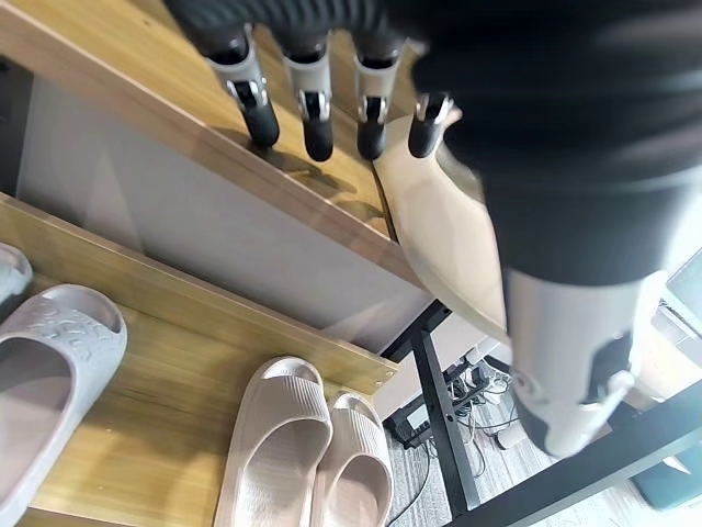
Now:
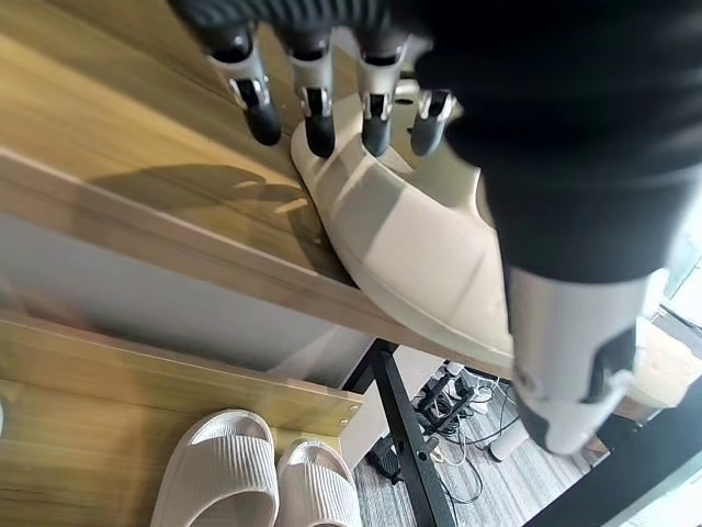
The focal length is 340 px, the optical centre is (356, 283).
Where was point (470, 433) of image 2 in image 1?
[479, 419]
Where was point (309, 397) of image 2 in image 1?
[354, 358]
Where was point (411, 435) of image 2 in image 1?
[442, 400]
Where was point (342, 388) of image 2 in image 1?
[381, 355]
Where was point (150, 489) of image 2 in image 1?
[229, 406]
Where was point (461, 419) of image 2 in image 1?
[473, 405]
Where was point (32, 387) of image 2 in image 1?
[146, 314]
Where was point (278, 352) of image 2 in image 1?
[332, 316]
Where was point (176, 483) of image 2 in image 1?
[255, 404]
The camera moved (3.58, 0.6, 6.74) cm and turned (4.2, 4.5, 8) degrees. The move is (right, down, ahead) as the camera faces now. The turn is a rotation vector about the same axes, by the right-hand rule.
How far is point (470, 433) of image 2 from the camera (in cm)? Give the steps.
Same point in image 1: (479, 419)
Lens distortion: small
Without the rotation = (479, 419) rotated by (-4.2, -4.5, -8) degrees = (472, 428)
Parallax in y = 428 - 433 = -5 px, too small to triangulate
Depth by eye ≈ 138.1 cm
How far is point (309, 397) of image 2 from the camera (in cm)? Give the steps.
Same point in image 1: (354, 358)
Lens distortion: small
Without the rotation = (354, 358) rotated by (-4.2, -4.5, -8) degrees = (339, 386)
Parallax in x = 339 - 309 = 30 px
Pixels from centre = 339 - 356 = -17 px
Depth = (focal length * move right - pixels from centre * move ahead) / parallax = (340 * 3.58 - (-17) * 6.74) / 30 = (1217.2 - (-114.58)) / 30 = 1331.78 / 30 = 44.4 cm
